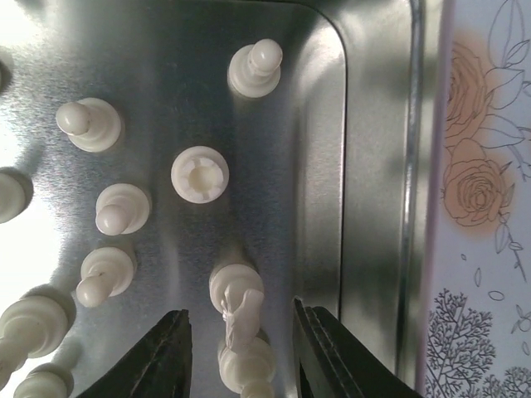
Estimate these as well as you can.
- Determine how far the end effector tips are from the floral cloth at [509, 342]. Give it in cm.
- 12.4 cm
